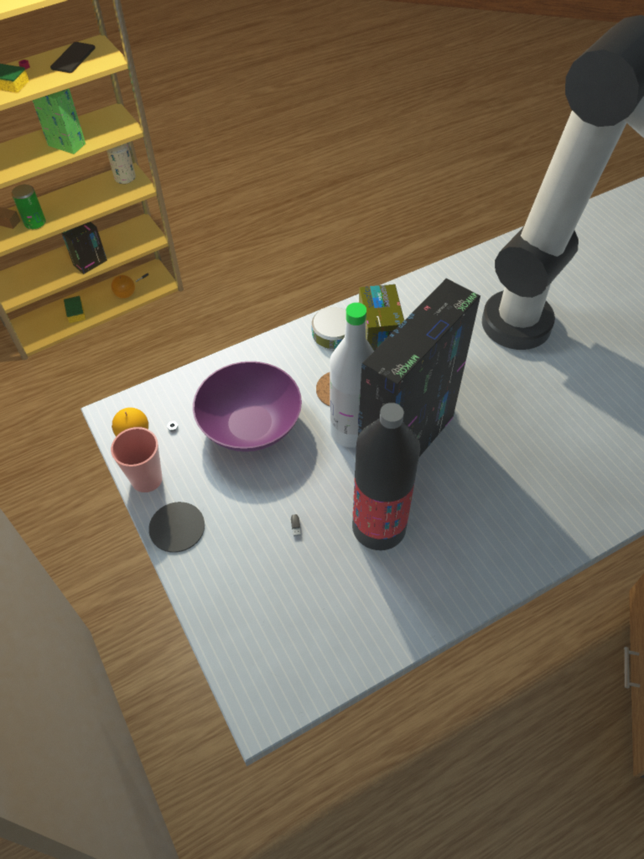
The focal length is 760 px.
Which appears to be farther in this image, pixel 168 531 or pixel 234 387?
pixel 234 387

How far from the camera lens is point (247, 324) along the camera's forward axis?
8.758 ft

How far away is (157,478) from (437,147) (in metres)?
2.508

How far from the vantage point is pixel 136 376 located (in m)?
2.538

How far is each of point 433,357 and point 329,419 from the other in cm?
32.3

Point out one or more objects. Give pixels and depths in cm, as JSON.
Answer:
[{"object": "plug", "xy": [295, 525], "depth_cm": 121.6}, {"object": "can", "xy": [329, 327], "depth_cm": 142.9}]

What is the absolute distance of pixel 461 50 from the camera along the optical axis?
12.138 feet

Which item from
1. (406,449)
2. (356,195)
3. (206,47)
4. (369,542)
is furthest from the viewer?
(206,47)

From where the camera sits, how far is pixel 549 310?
57.05 inches

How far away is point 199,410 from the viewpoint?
130.8 centimetres

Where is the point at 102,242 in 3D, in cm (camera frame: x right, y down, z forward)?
(-75.1, -63.9, 258.8)

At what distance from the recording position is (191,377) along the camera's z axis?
4.616 ft

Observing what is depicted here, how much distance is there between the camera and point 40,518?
7.320 feet

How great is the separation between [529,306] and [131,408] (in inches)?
28.97

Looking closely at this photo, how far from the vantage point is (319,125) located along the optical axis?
335.3 centimetres

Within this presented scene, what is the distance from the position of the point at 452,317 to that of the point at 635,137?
2.730m

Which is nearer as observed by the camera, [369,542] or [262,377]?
[369,542]

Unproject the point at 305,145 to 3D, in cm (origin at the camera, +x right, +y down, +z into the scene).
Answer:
(-7.1, -122.8, 326.9)
